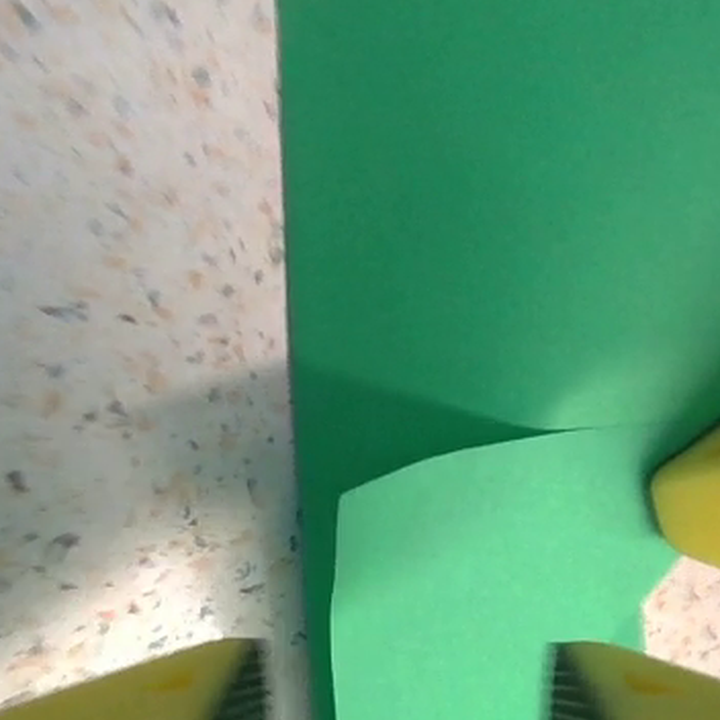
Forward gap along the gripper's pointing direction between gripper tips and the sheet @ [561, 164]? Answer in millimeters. Approx. 73 mm.
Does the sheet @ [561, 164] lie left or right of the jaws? Right!
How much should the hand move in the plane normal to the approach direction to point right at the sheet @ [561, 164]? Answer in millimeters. Right: 26 mm; up: 45 mm.
